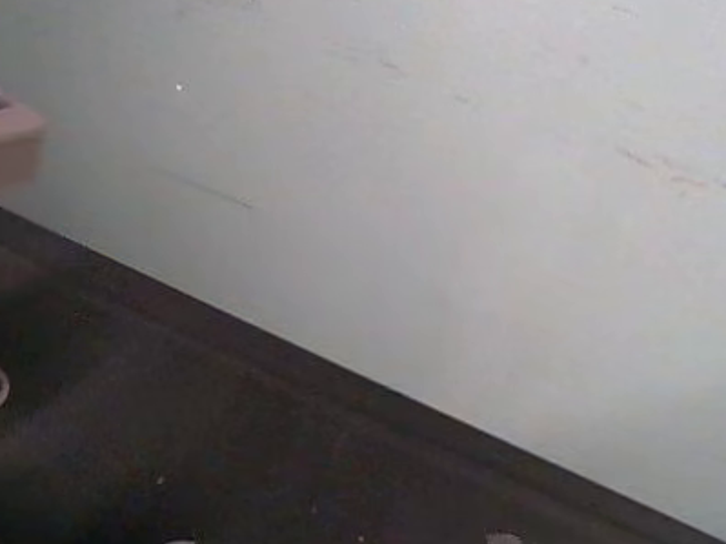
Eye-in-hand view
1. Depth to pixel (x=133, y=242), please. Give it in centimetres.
78.4 cm
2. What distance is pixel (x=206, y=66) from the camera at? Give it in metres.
0.700 m
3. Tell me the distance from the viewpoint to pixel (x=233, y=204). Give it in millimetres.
743 mm
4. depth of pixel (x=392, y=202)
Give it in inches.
27.9 in
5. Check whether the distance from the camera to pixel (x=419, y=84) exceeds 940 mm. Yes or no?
no
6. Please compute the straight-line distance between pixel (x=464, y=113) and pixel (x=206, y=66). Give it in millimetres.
255 mm
